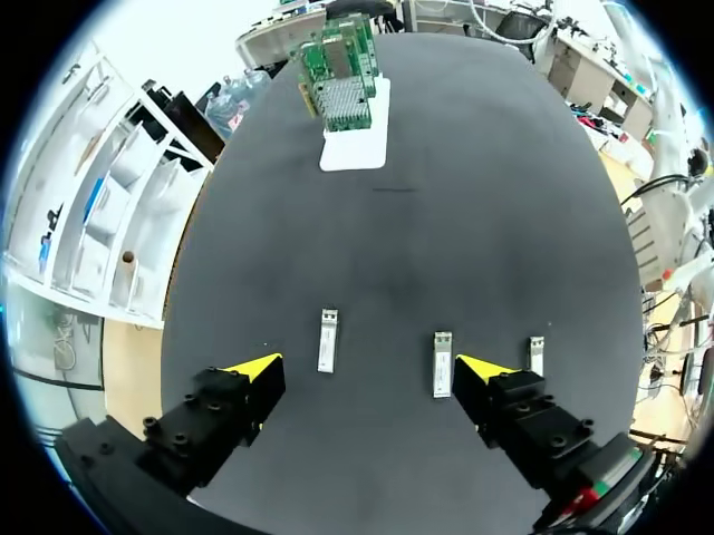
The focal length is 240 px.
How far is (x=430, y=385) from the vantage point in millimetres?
182

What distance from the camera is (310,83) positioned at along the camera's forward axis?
171mm

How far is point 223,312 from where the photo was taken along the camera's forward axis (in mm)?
233

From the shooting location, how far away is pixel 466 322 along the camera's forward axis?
0.632ft

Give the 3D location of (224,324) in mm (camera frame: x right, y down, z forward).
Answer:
(-164, 60, 228)

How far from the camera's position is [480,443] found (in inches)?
6.09

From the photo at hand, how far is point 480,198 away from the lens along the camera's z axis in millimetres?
226

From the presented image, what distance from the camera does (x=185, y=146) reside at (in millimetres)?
1014

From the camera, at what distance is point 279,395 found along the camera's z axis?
0.320 feet

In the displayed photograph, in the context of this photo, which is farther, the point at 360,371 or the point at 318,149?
the point at 318,149

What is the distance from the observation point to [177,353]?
0.228 m

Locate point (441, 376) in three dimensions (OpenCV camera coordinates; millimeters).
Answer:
(61, 86, 176)

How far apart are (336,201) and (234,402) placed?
0.228 meters

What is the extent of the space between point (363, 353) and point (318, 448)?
109 millimetres

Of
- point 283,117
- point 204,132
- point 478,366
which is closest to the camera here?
point 478,366

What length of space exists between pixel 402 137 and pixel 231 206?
0.821ft

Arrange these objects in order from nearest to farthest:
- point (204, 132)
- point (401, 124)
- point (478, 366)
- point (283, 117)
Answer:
1. point (478, 366)
2. point (401, 124)
3. point (283, 117)
4. point (204, 132)

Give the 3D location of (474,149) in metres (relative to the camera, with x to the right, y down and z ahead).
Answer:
(0.136, -0.156, 0.247)

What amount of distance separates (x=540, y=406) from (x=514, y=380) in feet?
0.050

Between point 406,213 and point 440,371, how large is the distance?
156 mm

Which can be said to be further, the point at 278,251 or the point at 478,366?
the point at 278,251

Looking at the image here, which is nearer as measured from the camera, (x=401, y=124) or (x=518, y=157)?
(x=518, y=157)

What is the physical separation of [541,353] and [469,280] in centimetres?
10.3
